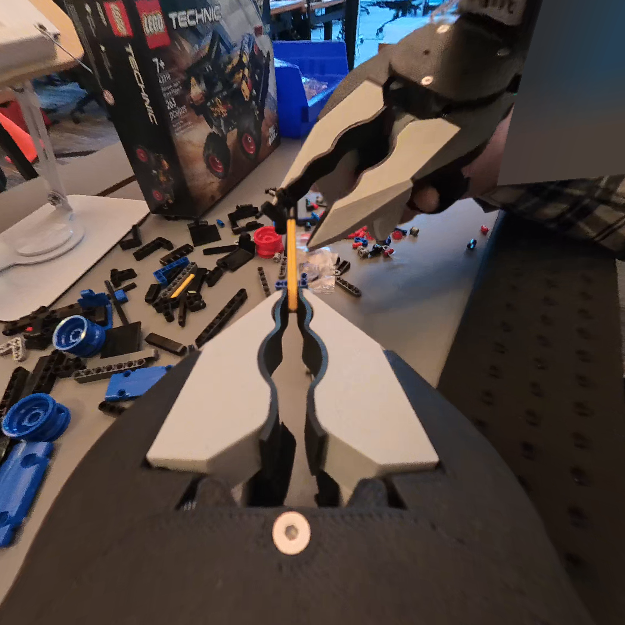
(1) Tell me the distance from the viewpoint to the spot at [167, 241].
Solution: 33.7 cm
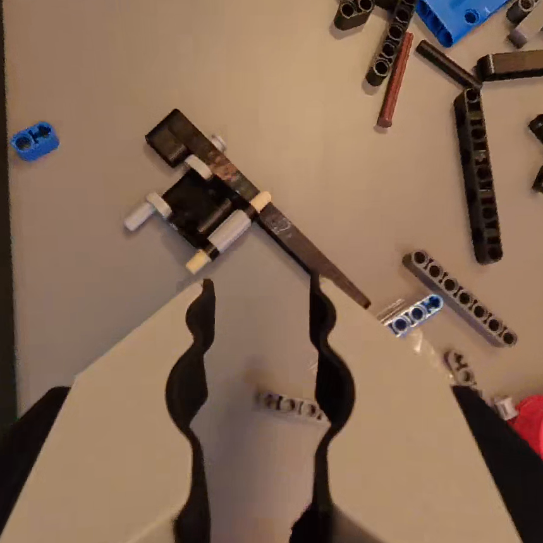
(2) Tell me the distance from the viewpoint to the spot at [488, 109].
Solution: 22.5 cm
